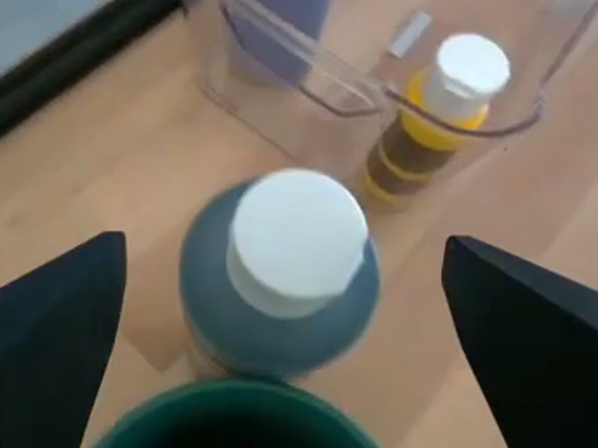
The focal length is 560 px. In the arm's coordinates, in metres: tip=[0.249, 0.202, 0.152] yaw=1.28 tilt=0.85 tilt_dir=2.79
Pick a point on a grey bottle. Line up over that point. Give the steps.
Grey bottle: pixel (277, 275)
Spot straight below the gripper: (283, 258)
Offset right in the picture ≈ -0.001 m
Offset up in the picture ≈ -0.003 m
Picture right, in the arm's axes = (cos(yaw), sin(yaw)) = (cos(1.28), sin(1.28)) = (0.287, 0.958)
Picture up, in the arm's axes = (-sin(yaw), cos(yaw)) = (-0.958, 0.287)
Move = offset right × picture right + offset up × picture up = -0.001 × (0.287, 0.958) + (-0.003) × (-0.958, 0.287) = (0.003, -0.002) m
New position = tip + move = (0.249, 0.202) + (0.003, -0.002) = (0.252, 0.200) m
Length of the move = √(0.003² + (-0.002)²) = 0.004 m
Already lined up (within 0.02 m)? 0.004 < 0.02, so yes
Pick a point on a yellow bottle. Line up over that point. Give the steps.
Yellow bottle: pixel (445, 103)
Spot straight below the gripper: (283, 258)
Offset right in the picture ≈ 0.076 m
Offset up in the picture ≈ 0.085 m
Picture right, in the arm's axes = (cos(yaw), sin(yaw)) = (cos(1.28), sin(1.28)) = (0.287, 0.958)
Picture up, in the arm's axes = (-sin(yaw), cos(yaw)) = (-0.958, 0.287)
Move = offset right × picture right + offset up × picture up = 0.076 × (0.287, 0.958) + 0.085 × (-0.958, 0.287) = (-0.060, 0.097) m
New position = tip + move = (0.249, 0.202) + (-0.060, 0.097) = (0.189, 0.299) m
Length of the move = √((-0.060)² + 0.097²) = 0.114 m
Already lined up (within 0.02 m)? 0.114 ≥ 0.02, so no
